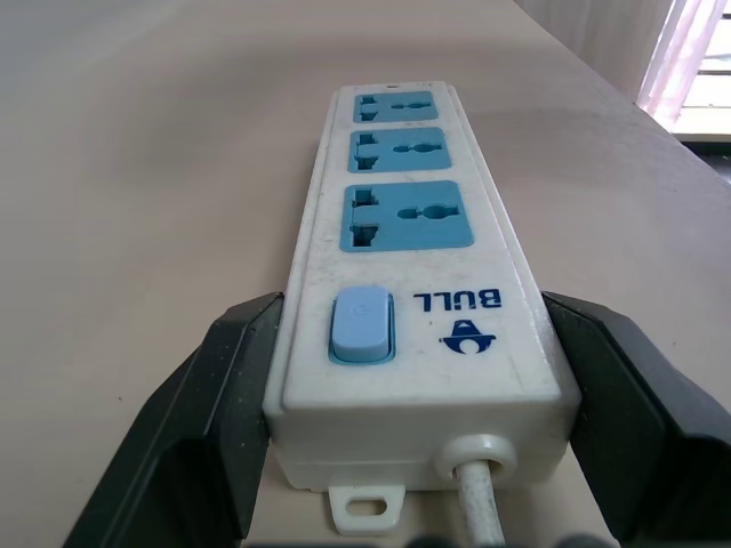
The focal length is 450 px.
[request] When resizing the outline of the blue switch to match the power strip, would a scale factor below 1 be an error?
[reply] yes
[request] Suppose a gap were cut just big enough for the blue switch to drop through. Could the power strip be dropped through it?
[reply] no
